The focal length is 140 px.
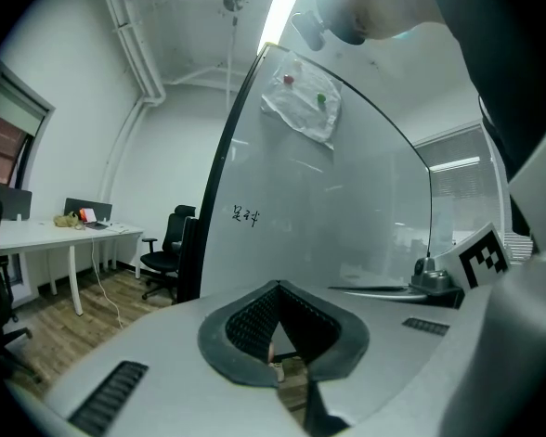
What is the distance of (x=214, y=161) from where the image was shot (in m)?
0.228

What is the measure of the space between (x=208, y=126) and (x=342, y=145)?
7.945 feet

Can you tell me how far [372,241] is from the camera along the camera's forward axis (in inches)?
14.67

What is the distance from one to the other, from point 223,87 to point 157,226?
2.597m

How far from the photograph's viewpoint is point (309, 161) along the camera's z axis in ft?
0.949

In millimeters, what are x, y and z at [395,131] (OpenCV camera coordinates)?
(559, -399, 444)

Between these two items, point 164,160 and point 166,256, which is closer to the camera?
point 166,256

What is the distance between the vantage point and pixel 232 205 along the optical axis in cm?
24.1

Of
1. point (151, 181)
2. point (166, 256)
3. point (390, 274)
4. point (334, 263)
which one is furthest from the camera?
point (151, 181)

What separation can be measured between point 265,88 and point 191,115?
2.497 metres

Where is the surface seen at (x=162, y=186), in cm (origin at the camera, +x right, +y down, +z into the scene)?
(-164.2, -45.4, 176.4)

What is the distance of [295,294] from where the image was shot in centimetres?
8.4

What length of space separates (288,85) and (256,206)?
32.2cm

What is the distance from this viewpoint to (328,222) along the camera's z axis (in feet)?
1.011

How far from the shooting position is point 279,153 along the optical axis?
10.48 inches

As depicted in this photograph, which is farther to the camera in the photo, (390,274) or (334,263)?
(390,274)

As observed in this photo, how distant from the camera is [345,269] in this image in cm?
33.5

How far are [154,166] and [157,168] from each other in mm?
58

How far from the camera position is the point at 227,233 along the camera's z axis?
23.9 centimetres

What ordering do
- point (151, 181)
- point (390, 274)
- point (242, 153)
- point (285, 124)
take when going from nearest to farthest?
point (242, 153) < point (285, 124) < point (390, 274) < point (151, 181)

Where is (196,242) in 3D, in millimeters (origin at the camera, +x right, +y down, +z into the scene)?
(-128, 41, 219)

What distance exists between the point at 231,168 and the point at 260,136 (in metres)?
0.089

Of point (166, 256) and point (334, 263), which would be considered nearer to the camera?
point (334, 263)
